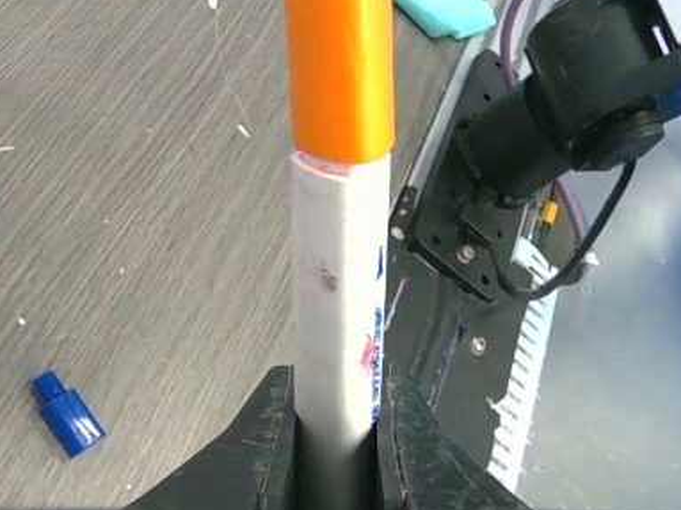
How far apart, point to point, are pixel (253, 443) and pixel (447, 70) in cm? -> About 46.9 centimeters apart.
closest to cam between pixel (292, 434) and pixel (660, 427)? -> Pixel (292, 434) is closer.
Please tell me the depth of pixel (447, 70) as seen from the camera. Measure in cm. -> Estimated at 53.6 centimeters.
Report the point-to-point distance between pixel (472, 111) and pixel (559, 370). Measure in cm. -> Straight line: 17.9 centimeters.
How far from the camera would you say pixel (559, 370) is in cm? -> It's roughly 47.4 centimeters from the lens.
